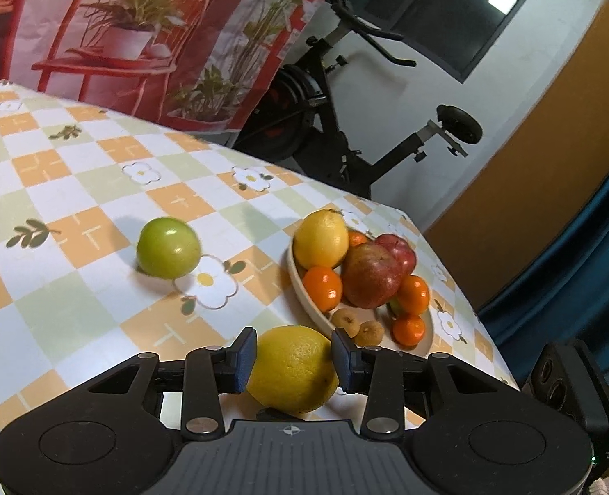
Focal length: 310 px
Give the 3D distance separating the spot at pixel (470, 249) and the spot at pixel (78, 296). 95.2 centimetres.
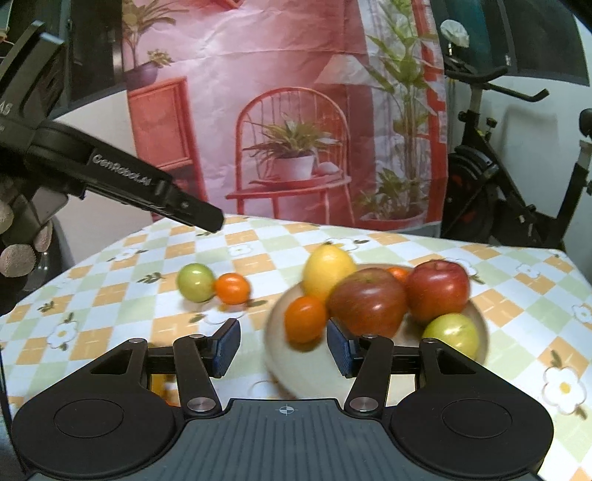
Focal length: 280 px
Give the 3D distance separating the spot at pixel (454, 271) and the spot at pixel (323, 53). 90.2 centimetres.
